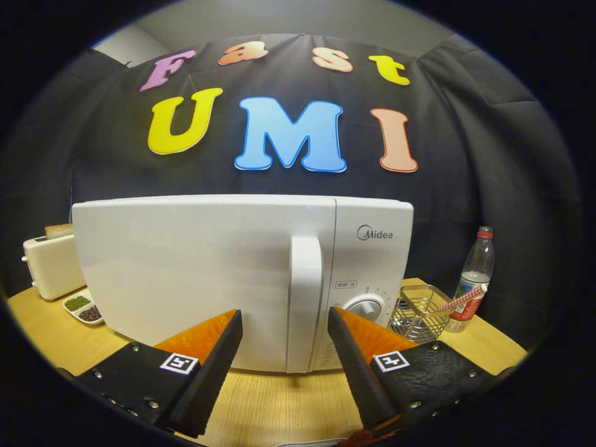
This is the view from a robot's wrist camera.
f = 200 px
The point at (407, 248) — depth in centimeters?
14.8 centimeters
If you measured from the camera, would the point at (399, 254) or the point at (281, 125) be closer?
the point at (399, 254)
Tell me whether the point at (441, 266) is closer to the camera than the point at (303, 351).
no
